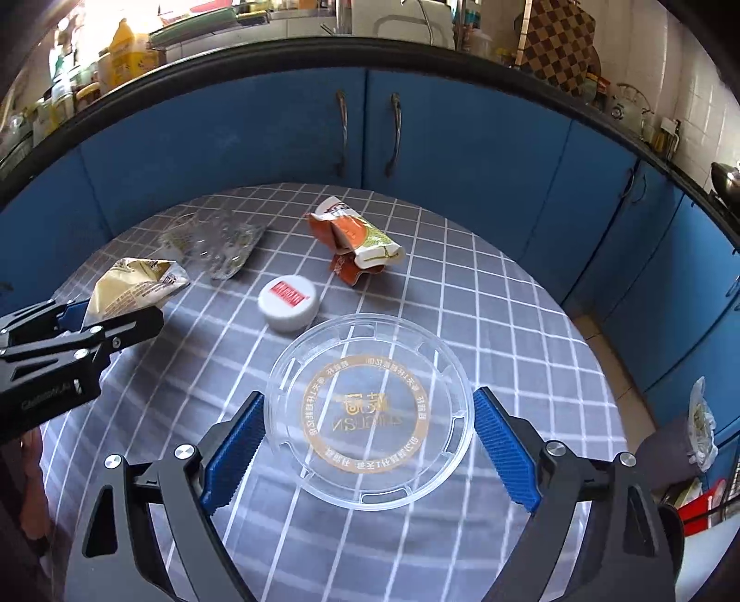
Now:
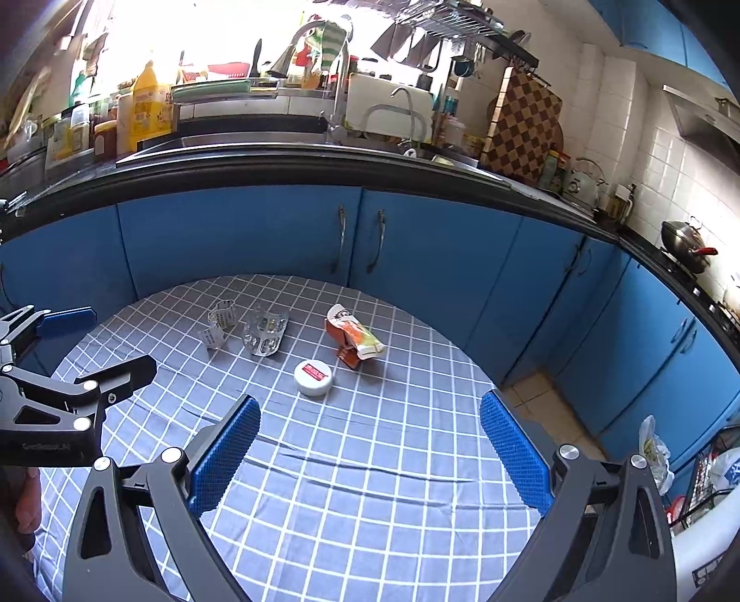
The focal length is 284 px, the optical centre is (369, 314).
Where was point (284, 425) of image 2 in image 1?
[237, 378]
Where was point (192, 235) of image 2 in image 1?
[160, 154]
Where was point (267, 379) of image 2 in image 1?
[225, 310]
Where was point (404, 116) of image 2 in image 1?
[420, 25]
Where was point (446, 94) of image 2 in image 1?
[465, 7]
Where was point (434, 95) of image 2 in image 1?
[451, 8]
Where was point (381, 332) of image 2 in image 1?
[401, 237]
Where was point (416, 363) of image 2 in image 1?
[454, 279]
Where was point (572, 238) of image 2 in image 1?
[626, 160]
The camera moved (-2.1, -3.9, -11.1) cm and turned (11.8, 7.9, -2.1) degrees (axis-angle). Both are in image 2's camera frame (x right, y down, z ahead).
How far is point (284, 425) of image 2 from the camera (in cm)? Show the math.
Same point in image 1: (237, 378)
Lens distortion: too large to triangulate
Depth ≈ 23.8 cm
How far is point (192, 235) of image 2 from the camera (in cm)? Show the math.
Same point in image 1: (160, 154)
Lens distortion: too large to triangulate
Depth ≈ 33.8 cm
